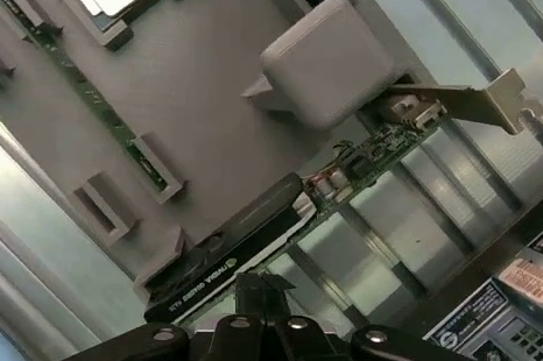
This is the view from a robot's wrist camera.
[request] Seen by the camera, which item is not farther right, the grey block seen at (325, 62) or the gpu?
[reply] the gpu
[request] Tap the gpu on its side farthest from the grey block seen at (325, 62). Does it scoot left or right as the camera sees it?
[reply] right
